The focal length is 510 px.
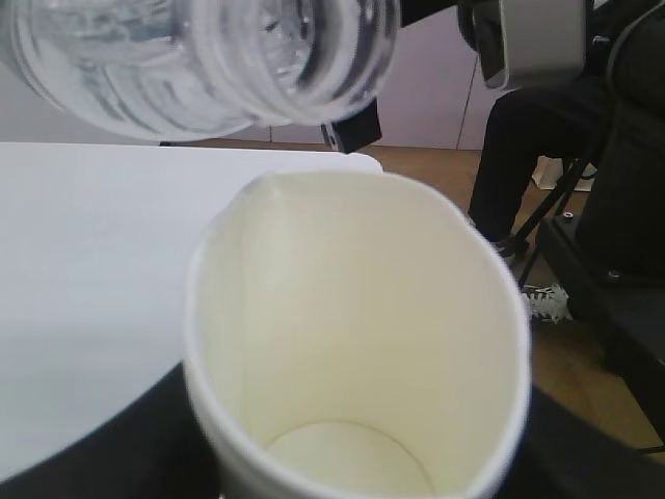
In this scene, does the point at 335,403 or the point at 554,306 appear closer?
the point at 335,403

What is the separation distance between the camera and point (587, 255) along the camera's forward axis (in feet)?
1.030

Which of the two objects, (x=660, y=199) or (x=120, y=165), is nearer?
(x=660, y=199)

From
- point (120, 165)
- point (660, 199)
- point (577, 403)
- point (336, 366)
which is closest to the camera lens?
point (336, 366)

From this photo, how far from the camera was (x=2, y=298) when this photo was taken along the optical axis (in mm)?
320

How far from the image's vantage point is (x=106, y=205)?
1.350 feet

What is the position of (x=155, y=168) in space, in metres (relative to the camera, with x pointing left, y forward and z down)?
(0.160, 0.464, -0.057)

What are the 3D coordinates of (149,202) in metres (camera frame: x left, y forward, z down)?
(0.150, 0.419, -0.025)

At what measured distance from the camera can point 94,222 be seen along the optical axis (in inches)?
15.39

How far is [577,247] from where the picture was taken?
32.2 centimetres

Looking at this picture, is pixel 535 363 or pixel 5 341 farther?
pixel 535 363

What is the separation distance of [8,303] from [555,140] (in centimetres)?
109.5

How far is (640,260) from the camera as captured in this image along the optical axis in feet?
0.949

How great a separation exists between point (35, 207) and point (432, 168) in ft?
5.529

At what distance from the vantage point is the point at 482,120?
203.1 cm

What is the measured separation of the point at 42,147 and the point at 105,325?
261mm

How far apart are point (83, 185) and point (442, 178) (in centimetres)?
160.1

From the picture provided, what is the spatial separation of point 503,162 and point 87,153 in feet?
3.229

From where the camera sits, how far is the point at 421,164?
1.973m

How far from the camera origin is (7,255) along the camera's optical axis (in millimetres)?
354

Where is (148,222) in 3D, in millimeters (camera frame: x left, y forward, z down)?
(143, 396, -7)

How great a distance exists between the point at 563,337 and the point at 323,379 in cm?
129.3

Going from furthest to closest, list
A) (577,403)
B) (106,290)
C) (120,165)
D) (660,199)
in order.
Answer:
(577,403)
(120,165)
(106,290)
(660,199)
